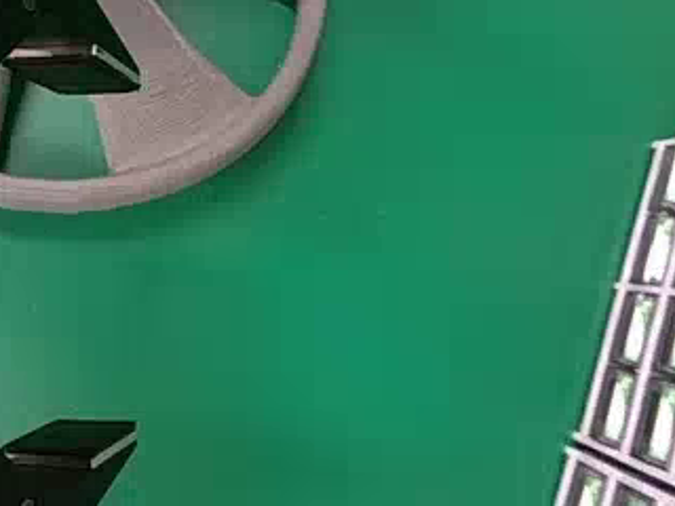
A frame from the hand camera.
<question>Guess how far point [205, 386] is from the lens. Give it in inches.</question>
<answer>12.9 in</answer>
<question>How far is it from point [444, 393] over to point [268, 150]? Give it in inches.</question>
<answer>10.0 in</answer>
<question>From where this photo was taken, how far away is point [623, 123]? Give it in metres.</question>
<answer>0.457 m</answer>
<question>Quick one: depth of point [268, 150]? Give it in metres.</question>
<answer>0.332 m</answer>
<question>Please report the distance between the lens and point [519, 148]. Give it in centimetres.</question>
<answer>41.2 cm</answer>
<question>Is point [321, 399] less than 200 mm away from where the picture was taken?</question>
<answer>No</answer>
